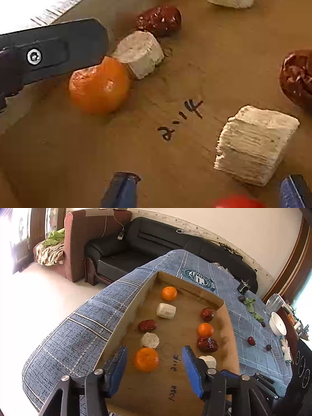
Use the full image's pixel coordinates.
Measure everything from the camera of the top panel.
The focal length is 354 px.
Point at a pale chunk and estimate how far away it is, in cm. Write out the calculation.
Location: (256, 145)
Edge pixels: (235, 179), (269, 110)
Apparent span = √((269 − 235)² + (179 − 110)²) = 77 px
Real span ≈ 3.1 cm
Depth = focal length × real span / apparent span = 354 × 3.1 / 77 = 14.3 cm
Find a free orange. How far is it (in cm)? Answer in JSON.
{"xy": [100, 87], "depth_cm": 17.6}
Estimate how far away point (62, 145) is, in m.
0.18
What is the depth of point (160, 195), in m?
0.15
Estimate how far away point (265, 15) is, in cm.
21.9
